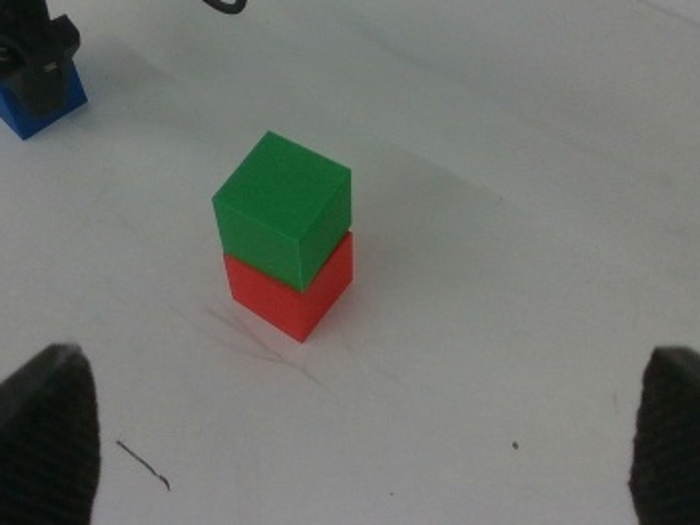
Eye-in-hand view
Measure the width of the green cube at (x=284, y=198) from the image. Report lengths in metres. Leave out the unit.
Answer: 0.067
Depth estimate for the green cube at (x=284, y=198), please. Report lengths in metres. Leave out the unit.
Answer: 0.432
